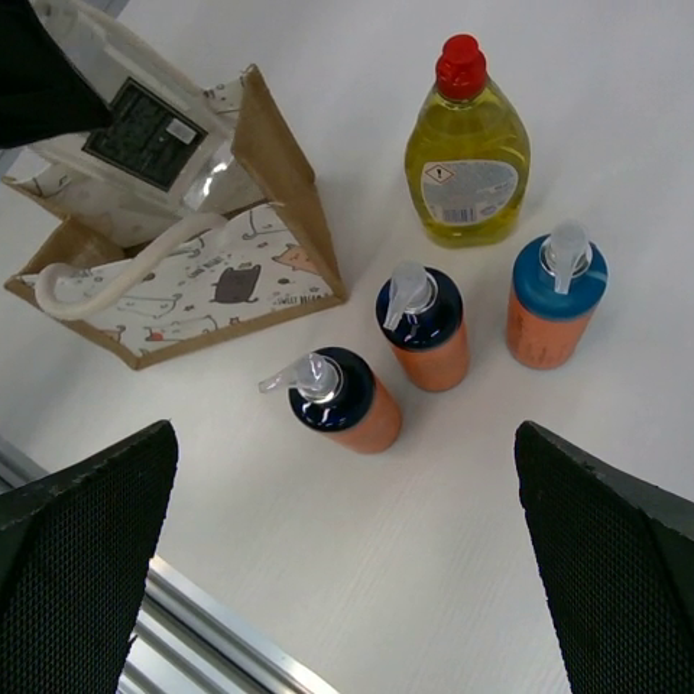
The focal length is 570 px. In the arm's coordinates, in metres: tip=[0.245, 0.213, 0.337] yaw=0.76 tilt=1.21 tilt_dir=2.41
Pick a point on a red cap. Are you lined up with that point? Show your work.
Red cap: at (461, 64)
Where the gripper would land, going straight down: (432, 506)
Gap right in the picture ≈ 0.042 m
Gap up in the picture ≈ 0.227 m
Picture right, in the arm's axes = (cos(yaw), sin(yaw)) = (cos(0.76), sin(0.76)) = (0.725, 0.689)
Picture up, in the arm's axes = (-sin(yaw), cos(yaw)) = (-0.689, 0.725)
Move = gap right × picture right + gap up × picture up = 0.042 × (0.725, 0.689) + 0.227 × (-0.689, 0.725) = (-0.126, 0.194) m
Goal = tip + move = (0.245, 0.213) + (-0.126, 0.194) = (0.119, 0.407) m
Length of the move = √((-0.126)² + 0.194²) = 0.231 m
Lined up (within 0.02 m)? 0.231 ≥ 0.02, so no
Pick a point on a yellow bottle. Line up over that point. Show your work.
Yellow bottle: at (467, 152)
Where the gripper would land, going straight down: (432, 506)
Gap right in the picture ≈ 0.044 m
Gap up in the picture ≈ 0.222 m
Picture right, in the arm's axes = (cos(yaw), sin(yaw)) = (cos(0.76), sin(0.76)) = (0.725, 0.689)
Picture up, in the arm's axes = (-sin(yaw), cos(yaw)) = (-0.689, 0.725)
Move = gap right × picture right + gap up × picture up = 0.044 × (0.725, 0.689) + 0.222 × (-0.689, 0.725) = (-0.121, 0.191) m
Goal = tip + move = (0.245, 0.213) + (-0.121, 0.191) = (0.124, 0.404) m
Length of the move = √((-0.121)² + 0.191²) = 0.226 m
Lined up before moving (within 0.02 m)? 0.226 ≥ 0.02, so no
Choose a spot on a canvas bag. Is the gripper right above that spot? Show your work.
Canvas bag: at (262, 271)
Where the gripper would land, going straight down: (432, 506)
Gap right in the picture ≈ -0.115 m
Gap up in the picture ≈ 0.170 m
Picture right, in the arm's axes = (cos(yaw), sin(yaw)) = (cos(0.76), sin(0.76)) = (0.725, 0.689)
Picture up, in the arm's axes = (-sin(yaw), cos(yaw)) = (-0.689, 0.725)
Move = gap right × picture right + gap up × picture up = -0.115 × (0.725, 0.689) + 0.170 × (-0.689, 0.725) = (-0.201, 0.044) m
Goal = tip + move = (0.245, 0.213) + (-0.201, 0.044) = (0.044, 0.257) m
Length of the move = √((-0.201)² + 0.044²) = 0.206 m
Lined up (within 0.02 m)? 0.206 ≥ 0.02, so no
